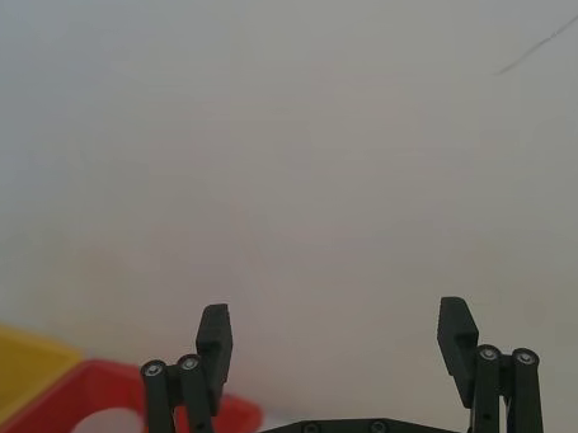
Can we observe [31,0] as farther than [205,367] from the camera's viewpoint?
Yes

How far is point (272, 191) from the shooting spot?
440 mm

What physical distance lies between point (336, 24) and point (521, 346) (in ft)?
0.973

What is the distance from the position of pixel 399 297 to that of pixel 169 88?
0.896ft

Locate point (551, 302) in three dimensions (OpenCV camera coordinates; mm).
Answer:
(205, 68, 382)

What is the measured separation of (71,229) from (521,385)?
49.4cm

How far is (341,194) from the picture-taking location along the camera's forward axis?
418mm

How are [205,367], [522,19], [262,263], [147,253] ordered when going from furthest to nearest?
[147,253]
[262,263]
[522,19]
[205,367]

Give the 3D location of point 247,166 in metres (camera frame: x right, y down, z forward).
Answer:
(-0.036, -0.044, 0.442)

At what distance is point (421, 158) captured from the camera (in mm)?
387

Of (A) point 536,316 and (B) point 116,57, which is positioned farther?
(B) point 116,57

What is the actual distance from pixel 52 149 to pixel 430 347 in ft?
1.348

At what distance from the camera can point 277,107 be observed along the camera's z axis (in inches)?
16.44

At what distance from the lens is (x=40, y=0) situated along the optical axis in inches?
18.58

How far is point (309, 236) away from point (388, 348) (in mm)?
122

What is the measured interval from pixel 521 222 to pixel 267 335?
25.3cm

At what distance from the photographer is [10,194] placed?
54.9cm

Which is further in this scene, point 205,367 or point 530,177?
point 530,177

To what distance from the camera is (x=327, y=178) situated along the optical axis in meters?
0.419

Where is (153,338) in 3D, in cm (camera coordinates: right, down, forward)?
(-14.3, 12.8, 53.8)

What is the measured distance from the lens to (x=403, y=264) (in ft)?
1.366

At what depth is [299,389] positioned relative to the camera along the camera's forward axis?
0.492 m

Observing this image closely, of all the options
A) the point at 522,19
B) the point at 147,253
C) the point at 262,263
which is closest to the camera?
the point at 522,19
